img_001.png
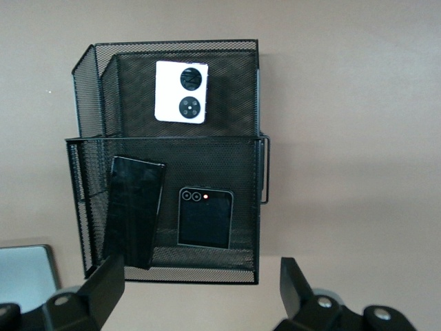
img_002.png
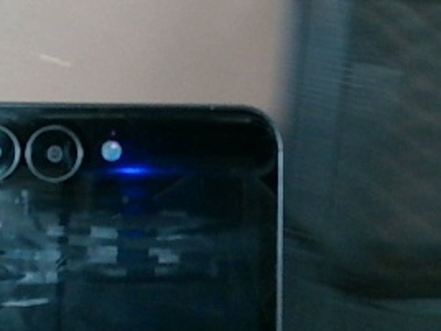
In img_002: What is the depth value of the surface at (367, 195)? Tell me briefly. It's roughly 400 mm from the lens.
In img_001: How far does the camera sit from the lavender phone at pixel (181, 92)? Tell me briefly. Looks like 380 mm.
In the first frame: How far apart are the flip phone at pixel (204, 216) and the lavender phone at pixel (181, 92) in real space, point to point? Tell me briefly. That's roughly 178 mm.
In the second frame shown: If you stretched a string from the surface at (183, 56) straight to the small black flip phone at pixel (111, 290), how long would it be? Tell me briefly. Close to 234 mm.
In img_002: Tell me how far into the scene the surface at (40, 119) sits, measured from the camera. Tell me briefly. It's about 135 mm away.
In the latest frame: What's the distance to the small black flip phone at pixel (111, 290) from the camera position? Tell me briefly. It's about 143 mm away.
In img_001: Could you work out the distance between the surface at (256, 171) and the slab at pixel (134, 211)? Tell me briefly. 177 mm or so.
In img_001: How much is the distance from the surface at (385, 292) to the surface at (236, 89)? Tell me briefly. Close to 482 mm.
